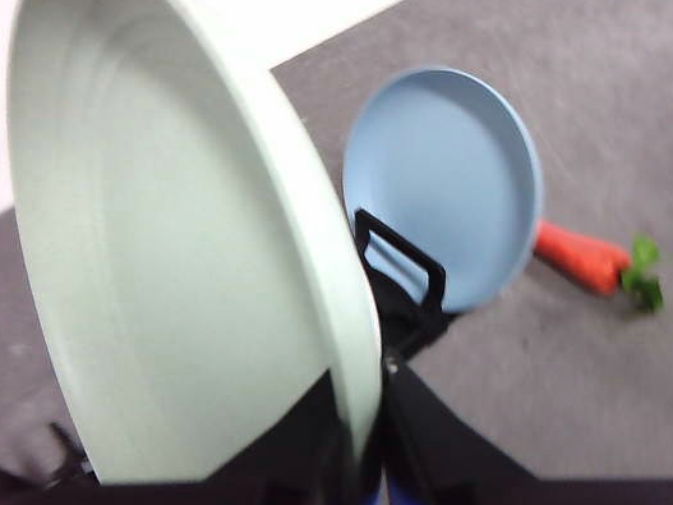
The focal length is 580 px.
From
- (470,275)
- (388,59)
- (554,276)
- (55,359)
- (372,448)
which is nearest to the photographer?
(372,448)

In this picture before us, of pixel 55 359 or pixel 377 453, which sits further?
pixel 55 359

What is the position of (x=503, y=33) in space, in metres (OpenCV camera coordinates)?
(0.242, -0.316, 0.830)

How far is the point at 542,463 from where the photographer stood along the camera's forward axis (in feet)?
1.374

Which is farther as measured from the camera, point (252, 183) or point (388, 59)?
point (388, 59)

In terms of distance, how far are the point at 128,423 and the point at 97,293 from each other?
0.049 m

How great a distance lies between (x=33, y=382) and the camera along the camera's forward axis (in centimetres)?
52.9

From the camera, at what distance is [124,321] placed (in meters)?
0.216

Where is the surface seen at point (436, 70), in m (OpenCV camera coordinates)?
(0.078, -0.143, 0.454)

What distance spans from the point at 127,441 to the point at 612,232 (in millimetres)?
498

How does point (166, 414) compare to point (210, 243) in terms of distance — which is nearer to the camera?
point (210, 243)

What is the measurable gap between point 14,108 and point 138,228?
5.9 cm

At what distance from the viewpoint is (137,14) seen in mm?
158

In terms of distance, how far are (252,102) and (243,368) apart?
0.096 metres

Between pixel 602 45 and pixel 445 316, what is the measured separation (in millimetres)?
520

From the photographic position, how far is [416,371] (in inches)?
19.12

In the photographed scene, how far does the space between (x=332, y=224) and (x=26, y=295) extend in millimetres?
589

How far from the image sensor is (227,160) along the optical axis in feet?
0.515

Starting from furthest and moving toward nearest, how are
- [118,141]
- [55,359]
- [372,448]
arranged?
[55,359]
[118,141]
[372,448]

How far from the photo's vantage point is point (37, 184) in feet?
0.701

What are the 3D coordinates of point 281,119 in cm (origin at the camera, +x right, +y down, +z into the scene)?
(-0.9, -2.2, 9.6)

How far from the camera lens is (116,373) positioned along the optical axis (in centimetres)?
21.9

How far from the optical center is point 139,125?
180 millimetres
